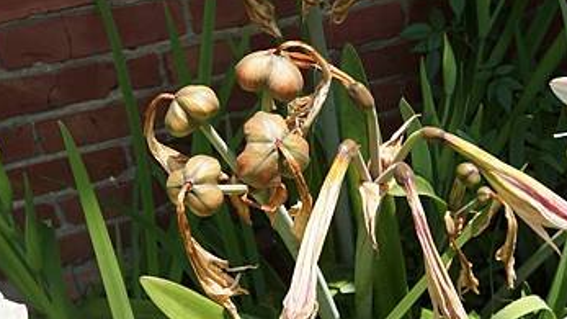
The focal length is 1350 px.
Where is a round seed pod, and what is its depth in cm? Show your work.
Pixel: (270, 76)
Endpoints: (237, 64), (303, 85)
Apparent span = sqrt((303 - 237)^2 + (85 - 64)^2) = 69 px
Physical span ≈ 5.0 cm
Depth = focal length * physical span / apparent span = 1350 * 5.0 / 69 = 97.8 cm
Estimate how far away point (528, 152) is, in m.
1.487
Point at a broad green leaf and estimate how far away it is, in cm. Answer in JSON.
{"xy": [111, 283], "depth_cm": 113.5}
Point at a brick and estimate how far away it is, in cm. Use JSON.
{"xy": [26, 95], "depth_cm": 145.6}
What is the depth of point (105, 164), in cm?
154.3
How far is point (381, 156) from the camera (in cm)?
105.5
